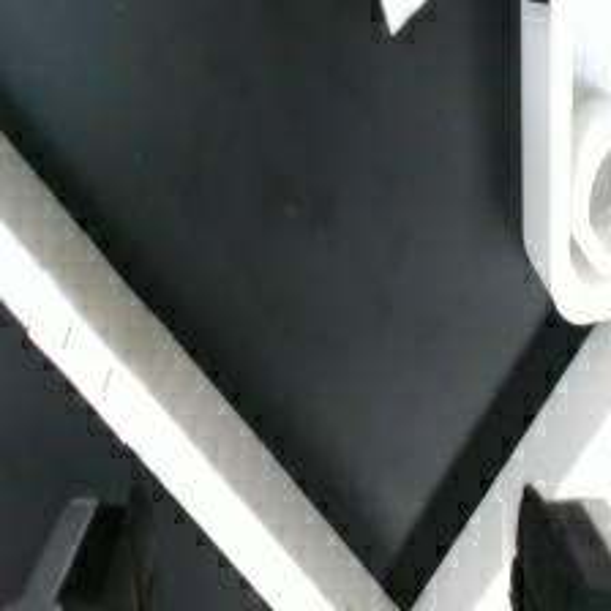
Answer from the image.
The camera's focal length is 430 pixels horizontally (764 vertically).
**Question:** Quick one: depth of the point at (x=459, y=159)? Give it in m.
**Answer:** 0.182

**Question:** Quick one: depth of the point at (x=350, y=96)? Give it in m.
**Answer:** 0.181

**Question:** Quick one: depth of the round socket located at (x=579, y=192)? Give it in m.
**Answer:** 0.152

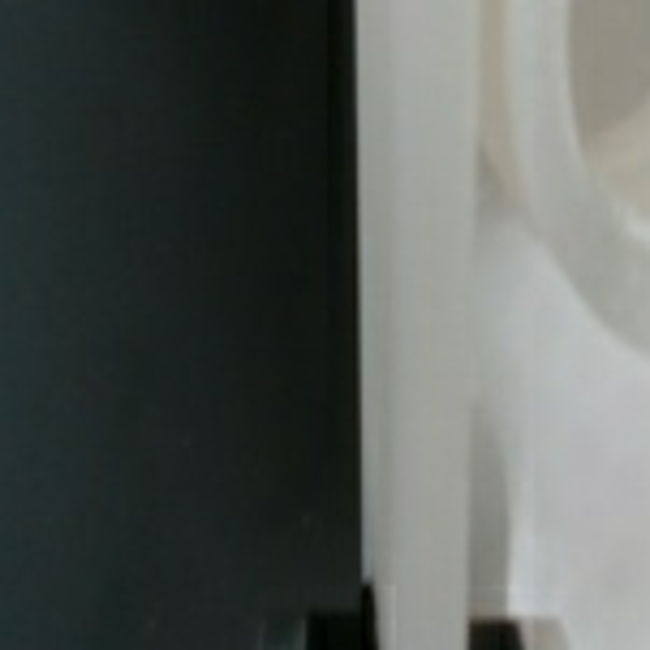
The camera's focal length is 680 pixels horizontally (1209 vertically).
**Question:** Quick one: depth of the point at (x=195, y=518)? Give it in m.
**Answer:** 0.149

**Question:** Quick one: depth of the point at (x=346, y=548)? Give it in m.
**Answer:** 0.146

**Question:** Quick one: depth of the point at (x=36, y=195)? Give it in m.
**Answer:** 0.136

